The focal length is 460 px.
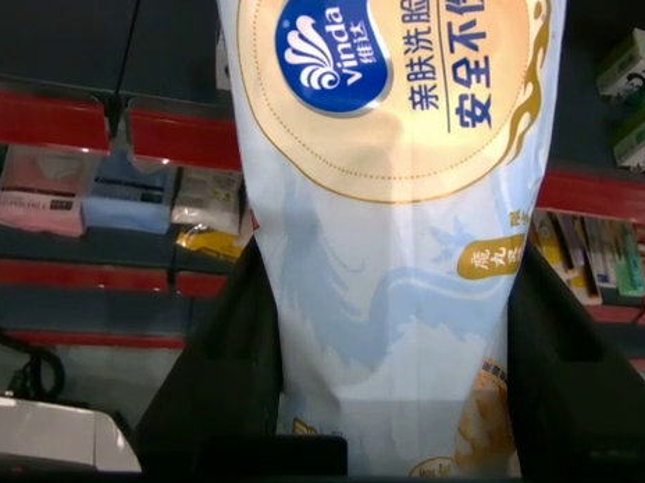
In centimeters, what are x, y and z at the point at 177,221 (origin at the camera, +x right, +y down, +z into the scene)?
(-22.0, -3.0, 70.7)

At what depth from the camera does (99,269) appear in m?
0.700

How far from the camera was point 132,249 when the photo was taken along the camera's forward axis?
70.9 cm

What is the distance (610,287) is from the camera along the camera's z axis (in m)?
0.835

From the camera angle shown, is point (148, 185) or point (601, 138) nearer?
point (601, 138)

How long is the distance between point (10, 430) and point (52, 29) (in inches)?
36.26

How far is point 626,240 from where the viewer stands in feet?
2.862

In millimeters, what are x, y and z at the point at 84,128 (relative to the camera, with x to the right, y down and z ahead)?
(-168, -80, 329)

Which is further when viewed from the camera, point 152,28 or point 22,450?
point 22,450

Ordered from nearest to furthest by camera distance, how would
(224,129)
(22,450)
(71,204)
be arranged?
(224,129), (71,204), (22,450)

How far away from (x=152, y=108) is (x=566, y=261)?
0.776m

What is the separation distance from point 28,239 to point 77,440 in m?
0.506

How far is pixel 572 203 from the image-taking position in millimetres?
405

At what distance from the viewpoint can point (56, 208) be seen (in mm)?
672

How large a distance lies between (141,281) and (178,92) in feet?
1.513

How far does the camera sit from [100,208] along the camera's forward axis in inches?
26.96

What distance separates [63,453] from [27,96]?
2.886 feet

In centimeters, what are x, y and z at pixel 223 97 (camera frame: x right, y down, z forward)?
(-7.2, -10.5, 33.6)

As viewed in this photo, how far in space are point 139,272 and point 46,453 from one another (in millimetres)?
511

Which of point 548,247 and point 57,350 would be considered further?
point 57,350

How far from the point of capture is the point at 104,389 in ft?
3.539

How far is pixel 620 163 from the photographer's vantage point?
0.394 m

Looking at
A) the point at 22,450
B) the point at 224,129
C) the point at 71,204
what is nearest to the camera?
the point at 224,129
